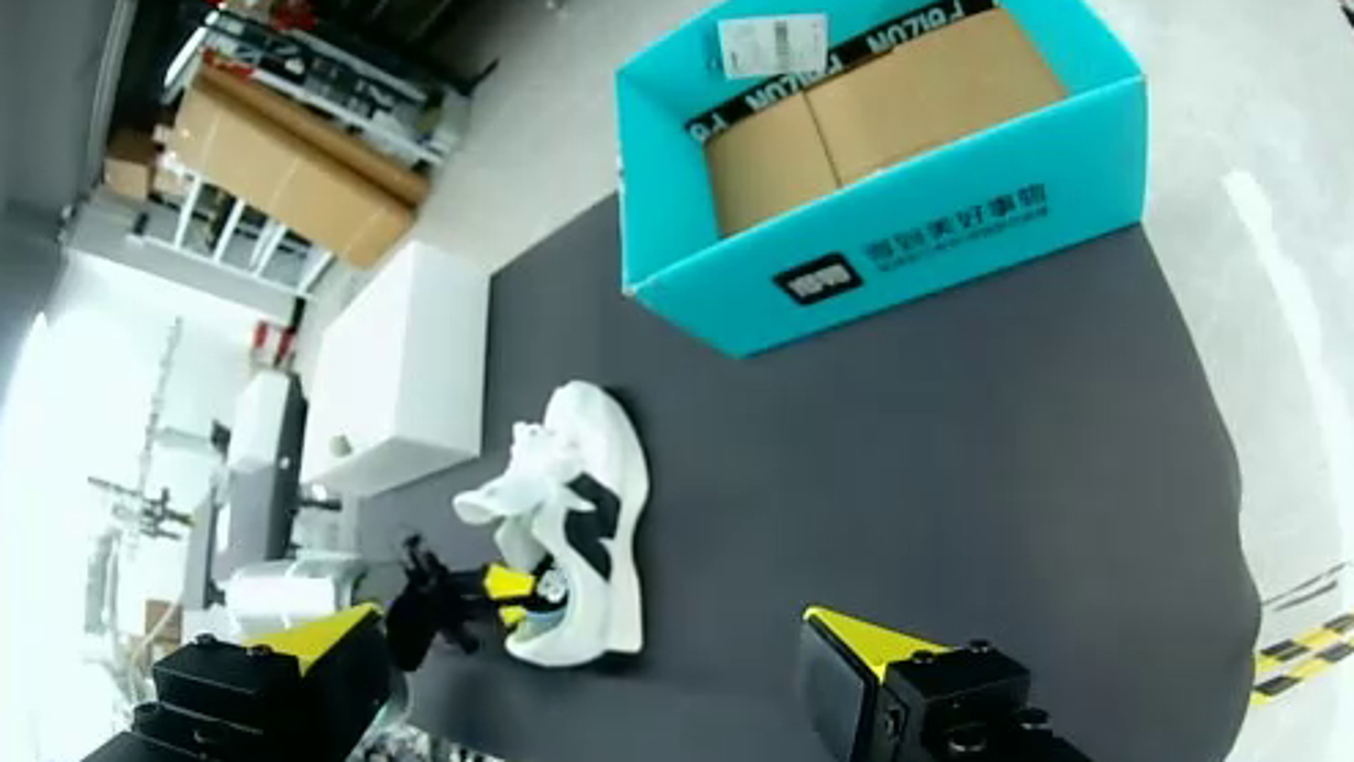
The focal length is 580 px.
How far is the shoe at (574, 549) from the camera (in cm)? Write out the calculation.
Actual size: about 22.8 cm
Endpoints: (529, 427), (612, 650)
Apparent size = sqrt((612 - 529)^2 + (650 - 427)^2) = 238 px
Depth = focal length * actual size / apparent size = 580 * 22.8 / 238 = 55.6 cm
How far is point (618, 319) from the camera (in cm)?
66.2
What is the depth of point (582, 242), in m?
0.752
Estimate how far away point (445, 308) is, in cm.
81.3
